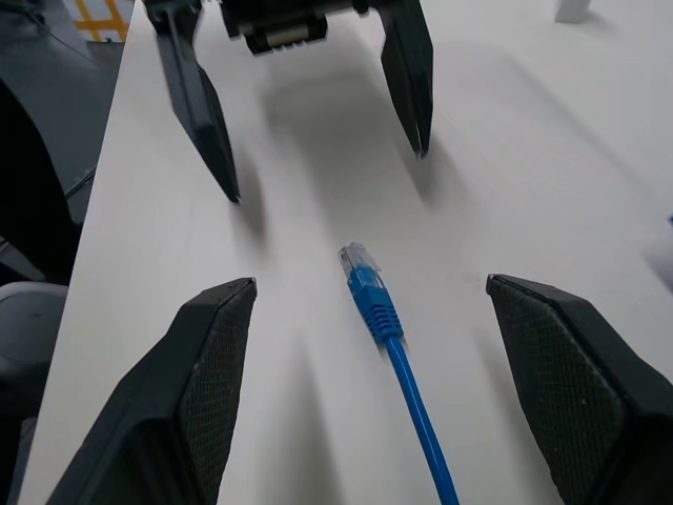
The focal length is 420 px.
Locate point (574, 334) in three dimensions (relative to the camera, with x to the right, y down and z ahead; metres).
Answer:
(0.041, 0.014, 0.069)

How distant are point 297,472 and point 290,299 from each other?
0.060 m

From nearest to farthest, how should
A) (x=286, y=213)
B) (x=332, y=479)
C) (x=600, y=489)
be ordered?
1. (x=600, y=489)
2. (x=332, y=479)
3. (x=286, y=213)

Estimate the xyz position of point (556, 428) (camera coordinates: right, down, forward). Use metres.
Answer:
(0.040, 0.031, 0.072)

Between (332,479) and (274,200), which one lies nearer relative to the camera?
(332,479)

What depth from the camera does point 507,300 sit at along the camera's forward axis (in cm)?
9.4

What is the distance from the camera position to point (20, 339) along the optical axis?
0.258m

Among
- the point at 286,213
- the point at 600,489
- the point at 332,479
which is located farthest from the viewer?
the point at 286,213

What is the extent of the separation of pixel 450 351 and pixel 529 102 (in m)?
0.161

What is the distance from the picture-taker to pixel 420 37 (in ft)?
0.540

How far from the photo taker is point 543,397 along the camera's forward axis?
77 millimetres

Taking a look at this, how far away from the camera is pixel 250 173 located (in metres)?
0.201

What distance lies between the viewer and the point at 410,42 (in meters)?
0.162

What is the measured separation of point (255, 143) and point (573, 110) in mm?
173

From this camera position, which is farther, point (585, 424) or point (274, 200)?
point (274, 200)

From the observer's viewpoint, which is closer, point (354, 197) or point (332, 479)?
point (332, 479)

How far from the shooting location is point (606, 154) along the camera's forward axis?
0.201 m

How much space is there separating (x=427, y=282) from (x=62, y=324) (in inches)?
5.64

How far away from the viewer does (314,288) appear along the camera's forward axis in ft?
0.530

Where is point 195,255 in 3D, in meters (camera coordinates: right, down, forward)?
(-0.057, 0.001, 0.175)

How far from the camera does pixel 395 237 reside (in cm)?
17.5

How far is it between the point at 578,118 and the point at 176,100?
20.2 cm

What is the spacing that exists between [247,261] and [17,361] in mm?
179
